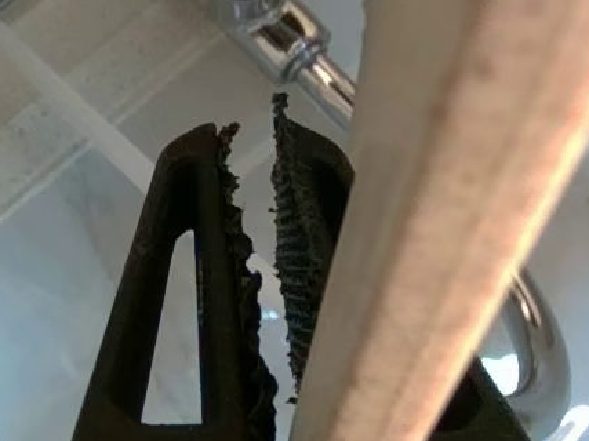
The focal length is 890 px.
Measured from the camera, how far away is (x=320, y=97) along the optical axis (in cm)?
52.8

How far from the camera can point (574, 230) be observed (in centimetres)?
53.6

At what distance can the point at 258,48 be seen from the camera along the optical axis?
531 millimetres

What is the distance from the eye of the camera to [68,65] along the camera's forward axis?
1.756 feet

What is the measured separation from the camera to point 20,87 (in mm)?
525

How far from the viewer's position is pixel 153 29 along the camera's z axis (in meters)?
0.550

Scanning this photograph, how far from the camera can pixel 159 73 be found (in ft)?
1.805

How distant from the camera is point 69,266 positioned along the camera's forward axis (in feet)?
1.756
